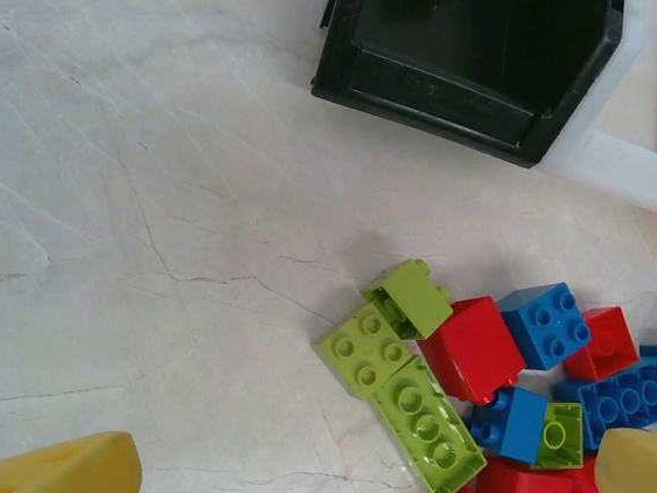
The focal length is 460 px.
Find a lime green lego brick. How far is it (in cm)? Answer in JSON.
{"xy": [363, 349], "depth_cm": 20.5}
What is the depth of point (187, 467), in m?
0.193
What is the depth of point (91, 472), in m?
0.078
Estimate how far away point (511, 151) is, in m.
0.229
